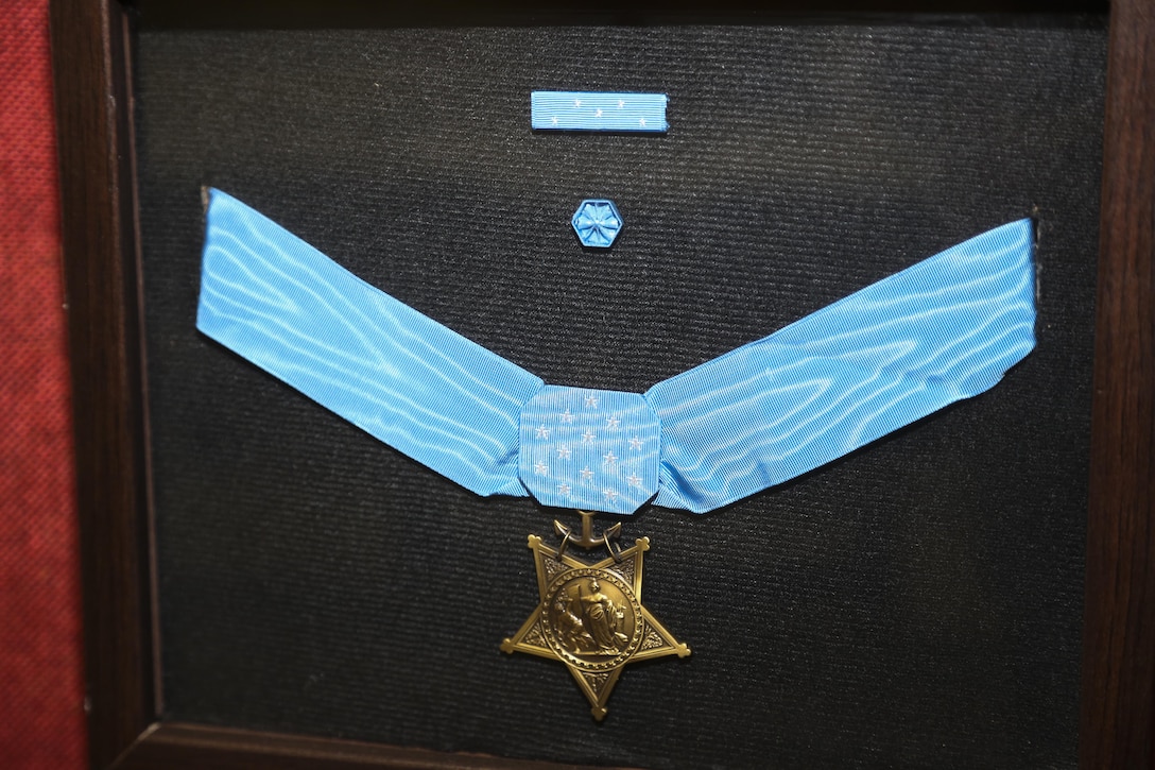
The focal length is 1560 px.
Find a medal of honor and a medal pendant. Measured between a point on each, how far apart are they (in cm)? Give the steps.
Medal of honor: pixel (619, 432), depth: about 40.7 cm
Medal pendant: pixel (591, 613), depth: about 41.2 cm
Gap in the image plane: about 4.8 cm
Depth gap = 41.2 - 40.7 = 0.5 cm
Distance = sqrt(gap in the image plane^2 + depth gap^2) = sqrt(4.8^2 + 0.5^2) = 4.8 cm
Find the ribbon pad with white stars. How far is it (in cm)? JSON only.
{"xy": [598, 112], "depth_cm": 39.4}
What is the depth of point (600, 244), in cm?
39.9
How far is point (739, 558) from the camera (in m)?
0.408
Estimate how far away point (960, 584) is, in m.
0.397
